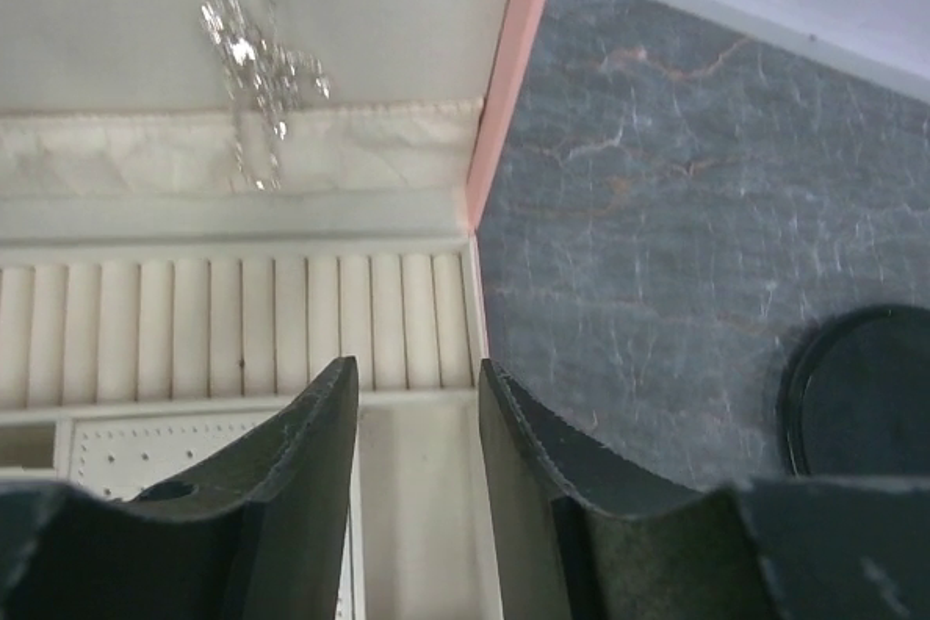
[request] Along the gripper's pointing direction, would the box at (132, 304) lie beyond a 20 centimeters advance? (yes/no)
[reply] No
[request] Does the box sit on the left-hand side of the gripper in this picture? (yes/no)
[reply] Yes
